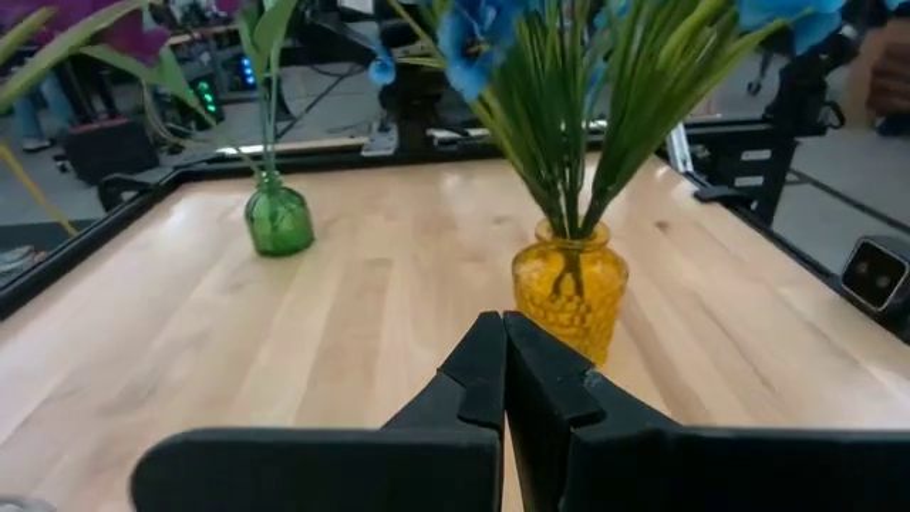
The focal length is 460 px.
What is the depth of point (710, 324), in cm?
35.3
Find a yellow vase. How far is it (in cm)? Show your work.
Pixel: (570, 275)
Edges: (513, 271), (620, 299)
Span in pixels = √((620 − 513)² + (299 − 271)²) = 111 px
Actual span ≈ 6.8 cm
Depth = focal length × actual span ÷ span in pixels = 460 × 6.8 ÷ 111 = 28.2 cm
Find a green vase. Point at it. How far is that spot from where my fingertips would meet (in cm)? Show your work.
Where the fingertips would meet: at (501, 341), depth ≈ 11.0 cm
Green vase: at (279, 225), depth ≈ 47.7 cm
Ahead = object depth − fingertip depth = 47.7 − 11.0 = 36.7 cm
Right of the fingertips ≈ -19.6 cm
Down from the fingertips ≈ -5.5 cm
Straight-line distance = √(ahead² + right² + down²) = √(36.7² + (-19.6)² + (-5.5)²) = 42.0 cm
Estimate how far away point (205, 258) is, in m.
0.50
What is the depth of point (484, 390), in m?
0.07
